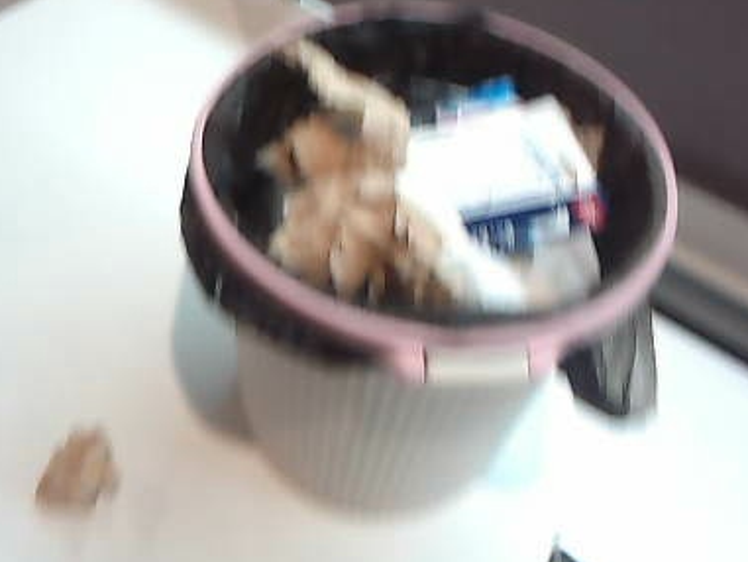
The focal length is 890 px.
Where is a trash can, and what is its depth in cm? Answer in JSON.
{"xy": [379, 405], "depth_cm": 45.5}
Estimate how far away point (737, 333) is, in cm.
70.8
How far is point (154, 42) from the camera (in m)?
0.942
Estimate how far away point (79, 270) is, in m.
0.730
